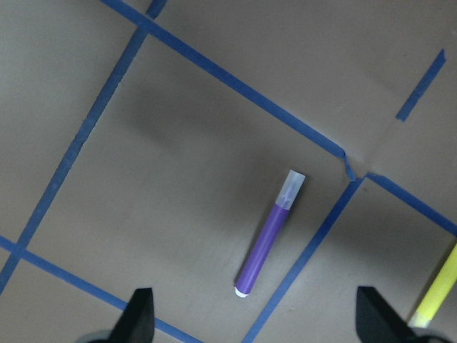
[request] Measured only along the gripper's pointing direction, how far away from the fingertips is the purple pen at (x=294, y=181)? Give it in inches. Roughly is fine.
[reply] 6
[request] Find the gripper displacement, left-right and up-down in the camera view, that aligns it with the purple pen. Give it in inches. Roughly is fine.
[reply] right: 2 and up: 1
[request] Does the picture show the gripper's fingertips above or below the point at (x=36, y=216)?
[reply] below
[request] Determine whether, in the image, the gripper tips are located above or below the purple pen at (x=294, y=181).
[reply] below
